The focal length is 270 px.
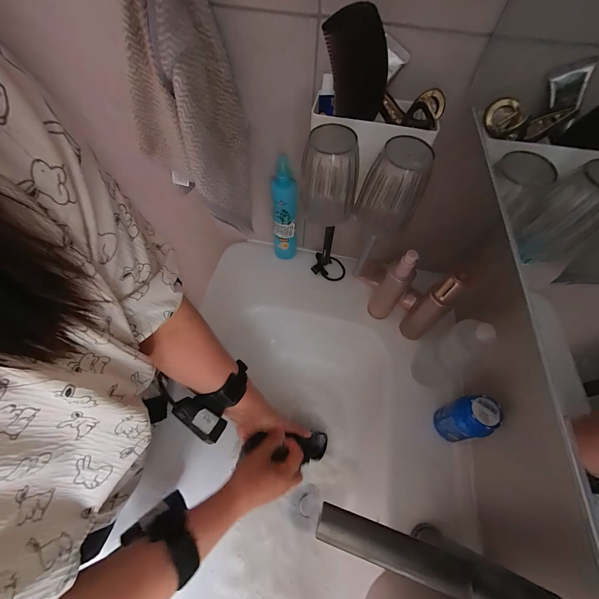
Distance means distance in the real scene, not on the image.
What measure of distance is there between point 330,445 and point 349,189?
438 mm

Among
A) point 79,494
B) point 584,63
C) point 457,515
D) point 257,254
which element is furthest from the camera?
point 257,254

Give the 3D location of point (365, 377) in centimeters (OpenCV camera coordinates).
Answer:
(12.3, 14.5, 49.4)

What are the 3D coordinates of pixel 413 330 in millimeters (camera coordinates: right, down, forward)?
(197, 54, 460)

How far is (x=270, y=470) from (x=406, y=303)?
0.362 metres

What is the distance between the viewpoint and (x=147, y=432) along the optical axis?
0.250m

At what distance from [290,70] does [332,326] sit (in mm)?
385

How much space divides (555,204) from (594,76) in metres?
0.137

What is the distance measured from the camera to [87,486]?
22.3 cm

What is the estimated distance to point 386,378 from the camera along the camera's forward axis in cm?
48.2

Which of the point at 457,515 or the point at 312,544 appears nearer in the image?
the point at 457,515

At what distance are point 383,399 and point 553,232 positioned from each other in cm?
34.2

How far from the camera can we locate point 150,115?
33.4cm

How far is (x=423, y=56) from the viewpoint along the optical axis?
0.289 meters

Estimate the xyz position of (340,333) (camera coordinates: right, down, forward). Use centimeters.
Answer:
(7.7, 6.5, 50.5)

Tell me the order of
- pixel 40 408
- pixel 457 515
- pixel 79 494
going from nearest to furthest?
pixel 40 408 < pixel 79 494 < pixel 457 515

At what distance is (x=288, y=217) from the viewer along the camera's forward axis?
47.4 centimetres

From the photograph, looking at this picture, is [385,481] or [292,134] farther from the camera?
[385,481]

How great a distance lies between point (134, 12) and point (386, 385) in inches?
22.91

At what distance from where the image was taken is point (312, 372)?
51.0 centimetres

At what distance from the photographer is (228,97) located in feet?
1.088

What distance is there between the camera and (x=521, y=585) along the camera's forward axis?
0.648 feet

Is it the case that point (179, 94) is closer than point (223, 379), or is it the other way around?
point (179, 94)
